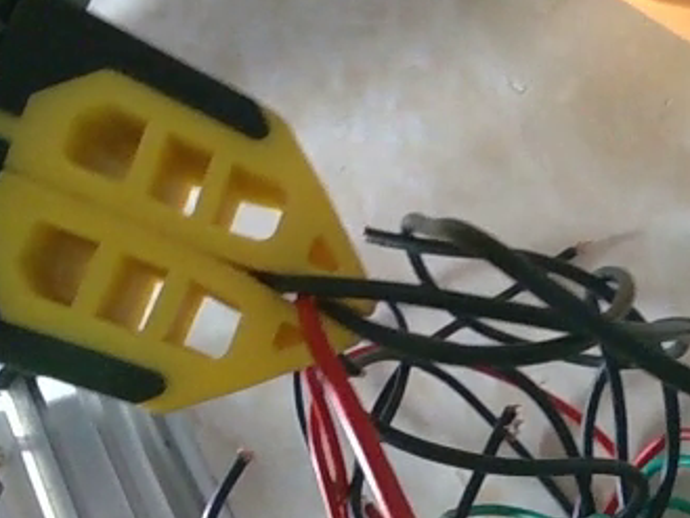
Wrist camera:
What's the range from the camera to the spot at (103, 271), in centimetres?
12.2 cm

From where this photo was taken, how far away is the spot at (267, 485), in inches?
11.4 in

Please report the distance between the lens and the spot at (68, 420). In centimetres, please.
35.9 cm

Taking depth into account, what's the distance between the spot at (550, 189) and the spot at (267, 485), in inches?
5.5 in

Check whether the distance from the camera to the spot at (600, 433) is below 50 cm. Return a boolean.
True

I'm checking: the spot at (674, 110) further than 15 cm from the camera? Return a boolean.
True

